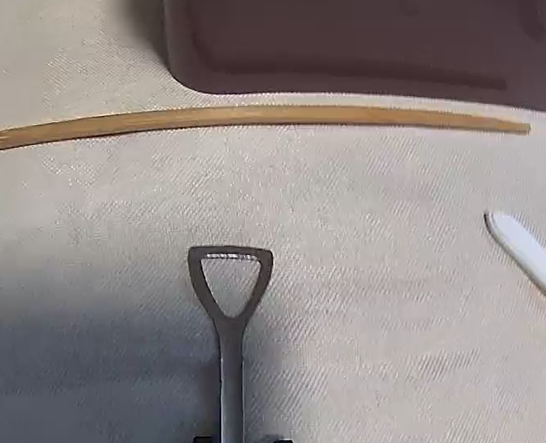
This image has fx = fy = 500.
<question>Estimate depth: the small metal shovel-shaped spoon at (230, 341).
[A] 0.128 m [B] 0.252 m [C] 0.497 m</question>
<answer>[A]</answer>
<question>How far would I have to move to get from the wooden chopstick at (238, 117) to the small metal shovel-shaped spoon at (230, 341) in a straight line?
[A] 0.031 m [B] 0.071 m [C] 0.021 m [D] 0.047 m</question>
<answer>[B]</answer>
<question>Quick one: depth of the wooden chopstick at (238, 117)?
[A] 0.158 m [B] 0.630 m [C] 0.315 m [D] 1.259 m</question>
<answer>[A]</answer>
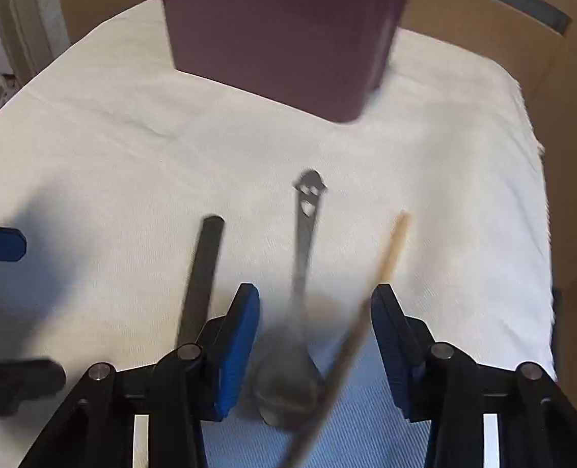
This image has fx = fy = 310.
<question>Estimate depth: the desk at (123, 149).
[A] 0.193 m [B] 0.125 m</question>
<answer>[A]</answer>
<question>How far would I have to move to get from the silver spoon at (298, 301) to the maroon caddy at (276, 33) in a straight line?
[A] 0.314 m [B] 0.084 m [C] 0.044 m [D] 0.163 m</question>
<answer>[D]</answer>
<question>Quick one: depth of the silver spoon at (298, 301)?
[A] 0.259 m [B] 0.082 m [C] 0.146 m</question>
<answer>[C]</answer>
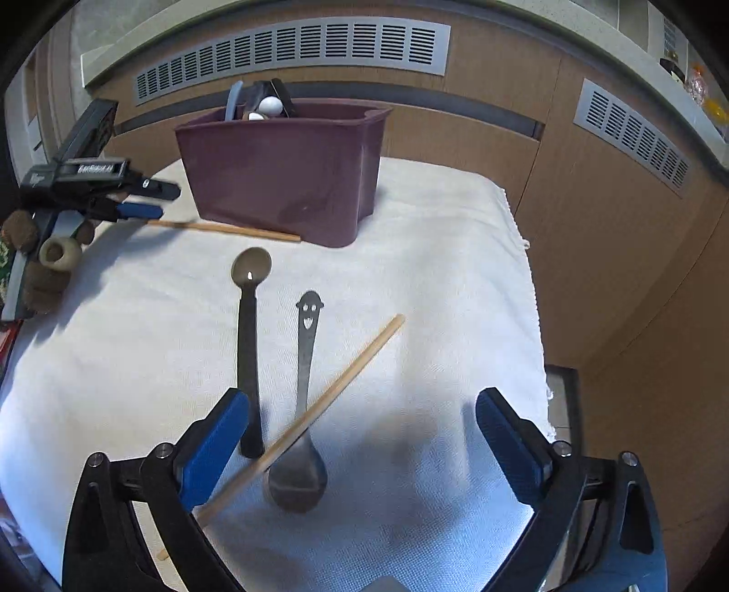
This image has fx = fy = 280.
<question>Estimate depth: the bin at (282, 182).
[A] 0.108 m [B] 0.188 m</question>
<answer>[B]</answer>
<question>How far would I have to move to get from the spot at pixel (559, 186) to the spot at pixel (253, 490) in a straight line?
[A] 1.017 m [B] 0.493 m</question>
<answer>[B]</answer>
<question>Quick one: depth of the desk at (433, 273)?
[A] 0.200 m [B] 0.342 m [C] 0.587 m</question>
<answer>[A]</answer>
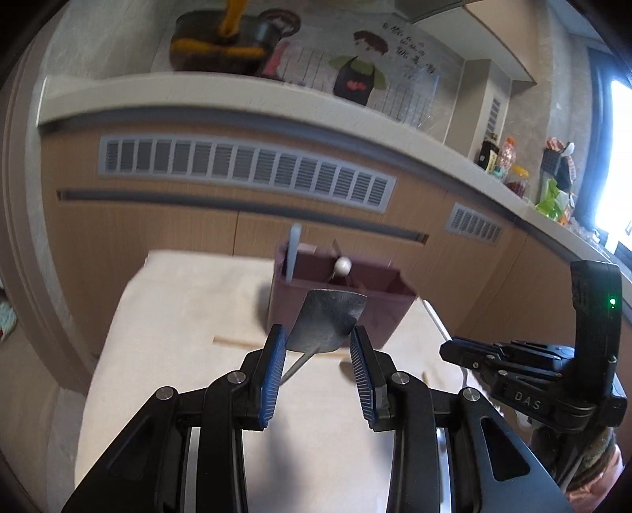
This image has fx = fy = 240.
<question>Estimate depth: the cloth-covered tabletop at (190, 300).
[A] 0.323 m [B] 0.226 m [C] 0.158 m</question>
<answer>[A]</answer>
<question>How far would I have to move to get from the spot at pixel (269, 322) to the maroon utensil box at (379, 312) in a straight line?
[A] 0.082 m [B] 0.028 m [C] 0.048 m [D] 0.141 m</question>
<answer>[D]</answer>
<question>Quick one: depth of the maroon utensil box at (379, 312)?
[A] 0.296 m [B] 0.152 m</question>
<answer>[A]</answer>
